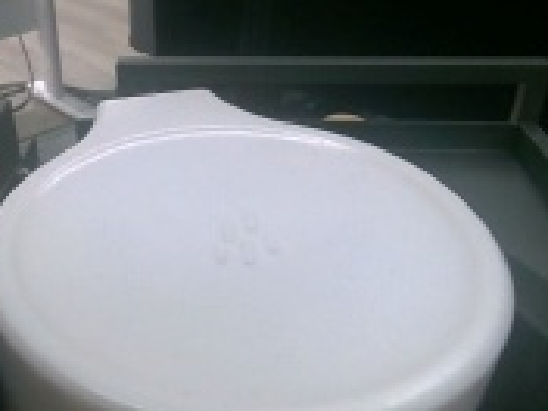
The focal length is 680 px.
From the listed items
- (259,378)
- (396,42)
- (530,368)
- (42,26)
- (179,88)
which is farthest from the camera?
(42,26)

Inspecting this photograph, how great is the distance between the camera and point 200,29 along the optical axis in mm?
1489

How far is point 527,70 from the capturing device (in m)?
0.385

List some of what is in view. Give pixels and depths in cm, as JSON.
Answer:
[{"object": "tray", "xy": [515, 160], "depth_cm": 39.8}]

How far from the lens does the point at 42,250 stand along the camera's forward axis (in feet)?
0.233

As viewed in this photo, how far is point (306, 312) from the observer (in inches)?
2.65

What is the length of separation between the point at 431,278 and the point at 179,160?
0.035m

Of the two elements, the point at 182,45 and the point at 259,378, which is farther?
the point at 182,45

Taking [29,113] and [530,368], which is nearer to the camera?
[530,368]

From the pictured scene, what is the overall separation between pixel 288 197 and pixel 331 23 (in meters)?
1.308

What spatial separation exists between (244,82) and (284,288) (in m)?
0.331

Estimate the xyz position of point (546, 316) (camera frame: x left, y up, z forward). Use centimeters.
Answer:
(-3.0, -1.3, 8.1)

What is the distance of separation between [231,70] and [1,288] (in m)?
0.331

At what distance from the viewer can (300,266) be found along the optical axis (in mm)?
73

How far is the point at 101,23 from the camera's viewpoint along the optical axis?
296.1 cm

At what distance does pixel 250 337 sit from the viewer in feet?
0.209

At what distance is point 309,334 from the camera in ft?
0.213

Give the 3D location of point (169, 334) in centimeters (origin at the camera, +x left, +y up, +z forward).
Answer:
(1.0, -1.2, 6.3)
